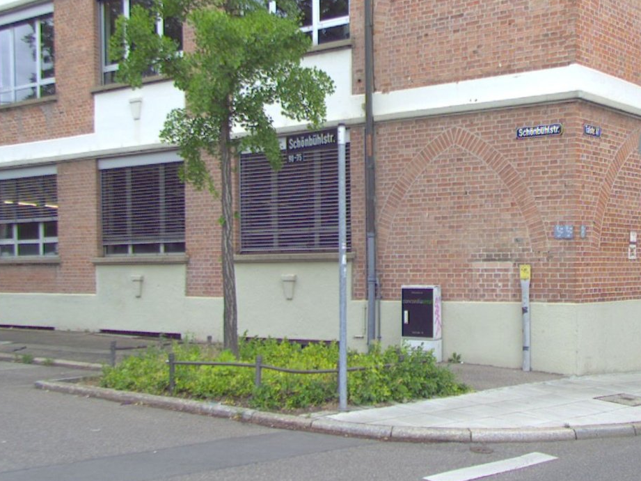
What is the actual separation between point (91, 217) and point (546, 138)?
10.2 m

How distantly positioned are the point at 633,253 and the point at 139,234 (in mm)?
10044

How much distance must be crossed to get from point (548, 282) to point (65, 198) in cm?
1113

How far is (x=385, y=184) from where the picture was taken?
475 inches

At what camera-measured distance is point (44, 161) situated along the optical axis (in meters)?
16.6

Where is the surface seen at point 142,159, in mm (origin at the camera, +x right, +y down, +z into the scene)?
(-3815, -1646, 15156)

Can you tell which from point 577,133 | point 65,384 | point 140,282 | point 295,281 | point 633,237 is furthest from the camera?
point 140,282

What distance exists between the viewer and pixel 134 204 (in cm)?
1756

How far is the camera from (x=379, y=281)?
39.6ft

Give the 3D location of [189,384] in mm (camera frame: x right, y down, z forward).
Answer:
(-1545, 1646, 8164)

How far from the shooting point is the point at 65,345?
13259 millimetres

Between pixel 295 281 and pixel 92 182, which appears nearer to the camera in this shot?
pixel 295 281

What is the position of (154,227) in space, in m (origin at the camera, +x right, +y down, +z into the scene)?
(-3.53, -0.24, 15.00)

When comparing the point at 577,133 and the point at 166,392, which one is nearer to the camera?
the point at 166,392

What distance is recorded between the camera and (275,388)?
7607 mm

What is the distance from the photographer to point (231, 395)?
7934 millimetres

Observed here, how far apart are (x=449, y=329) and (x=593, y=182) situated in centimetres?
319

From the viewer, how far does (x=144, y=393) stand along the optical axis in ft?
26.7

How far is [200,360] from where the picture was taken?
29.3 ft

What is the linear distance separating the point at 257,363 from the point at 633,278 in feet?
23.0

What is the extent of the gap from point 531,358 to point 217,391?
5.18 meters

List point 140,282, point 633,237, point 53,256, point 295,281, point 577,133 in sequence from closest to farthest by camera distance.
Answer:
point 577,133 < point 633,237 < point 295,281 < point 140,282 < point 53,256

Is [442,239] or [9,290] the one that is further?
[9,290]
